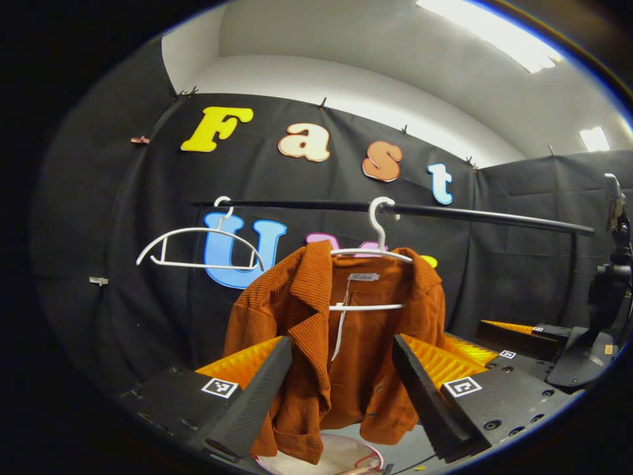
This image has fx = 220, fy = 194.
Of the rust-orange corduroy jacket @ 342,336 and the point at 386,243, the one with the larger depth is the point at 386,243.
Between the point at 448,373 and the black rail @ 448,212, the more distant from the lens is the black rail @ 448,212.
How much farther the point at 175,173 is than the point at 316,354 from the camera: 53.2 centimetres.
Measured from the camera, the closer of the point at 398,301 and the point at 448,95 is the point at 398,301.
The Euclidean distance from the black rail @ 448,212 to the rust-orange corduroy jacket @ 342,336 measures 27.5 centimetres.
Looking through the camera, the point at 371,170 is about 91.1 centimetres away.
